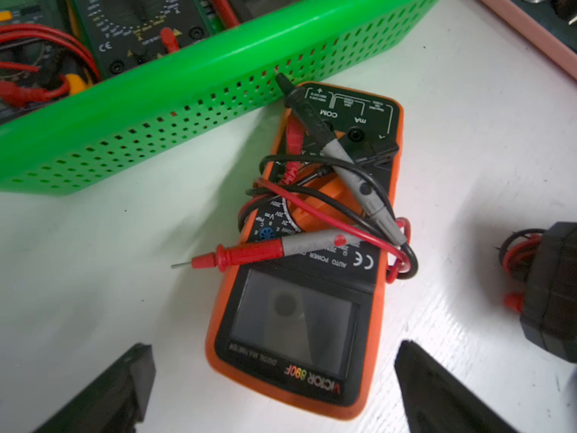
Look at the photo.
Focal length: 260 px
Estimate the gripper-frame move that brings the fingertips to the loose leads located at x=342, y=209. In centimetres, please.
Using the gripper's own axes, the move from the fingertips to the loose leads located at x=342, y=209 is 3.2 cm right, 3.2 cm up and 4.6 cm forward.

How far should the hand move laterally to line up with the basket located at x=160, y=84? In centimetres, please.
Maybe 4.2 cm left.

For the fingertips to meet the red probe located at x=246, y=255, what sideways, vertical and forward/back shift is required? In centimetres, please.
To get to the red probe located at x=246, y=255: 1.4 cm left, 1.2 cm up and 3.9 cm forward.

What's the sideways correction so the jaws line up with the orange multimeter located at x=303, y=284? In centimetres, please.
1.4 cm right, more or less.

